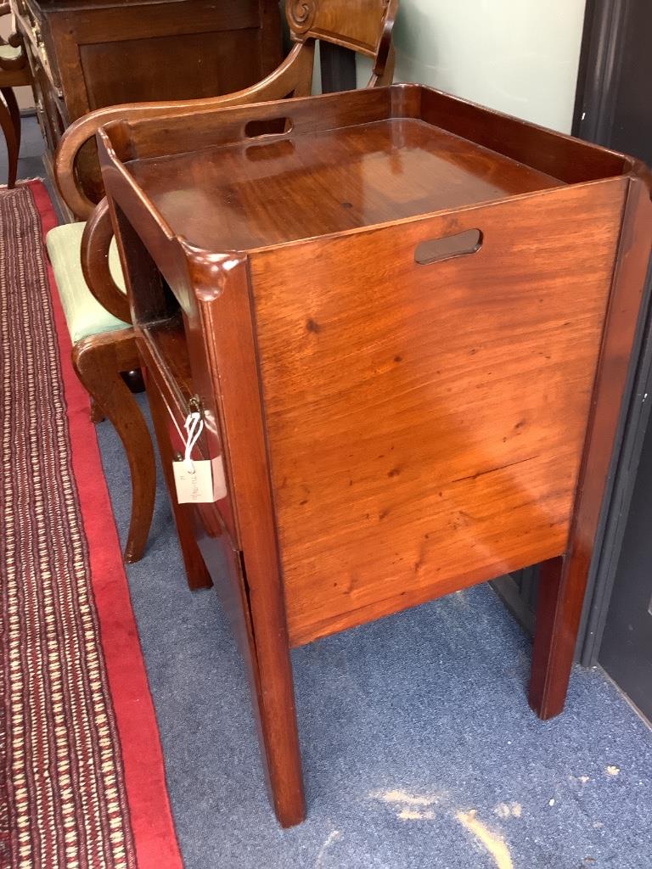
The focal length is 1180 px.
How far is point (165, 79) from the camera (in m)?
2.26
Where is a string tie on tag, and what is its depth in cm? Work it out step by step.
Pixel: (192, 438)
Opposite edges: (188, 472), (195, 411)
Apparent size = sqrt((195 - 188)**2 + (472 - 411)**2) = 61 px
True size ~ 6.5 cm
Distance from the camera = focal length * true size / apparent size = 1180 * 6.5 / 61 = 125.7 cm
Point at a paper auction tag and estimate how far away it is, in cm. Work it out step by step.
Pixel: (198, 472)
Opposite edges: (190, 413), (203, 503)
Apparent size = sqrt((203 - 190)**2 + (503 - 413)**2) = 91 px
True size ~ 9.5 cm
Distance from the camera = focal length * true size / apparent size = 1180 * 9.5 / 91 = 123.2 cm
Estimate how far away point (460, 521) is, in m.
1.32
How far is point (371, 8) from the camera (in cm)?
175.7
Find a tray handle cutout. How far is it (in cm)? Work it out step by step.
Pixel: (447, 247)
Opposite edges: (414, 256), (481, 238)
Apparent size = sqrt((481 - 414)**2 + (256 - 238)**2) = 69 px
True size ~ 7.0 cm
Distance from the camera = focal length * true size / apparent size = 1180 * 7.0 / 69 = 119.7 cm
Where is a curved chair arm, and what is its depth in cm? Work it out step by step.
Pixel: (91, 122)
Opposite edges: (54, 167), (312, 60)
Apparent size = sqrt((312 - 54)**2 + (167 - 60)**2) = 279 px
True size ~ 42.4 cm
Distance from the camera = focal length * true size / apparent size = 1180 * 42.4 / 279 = 179.3 cm
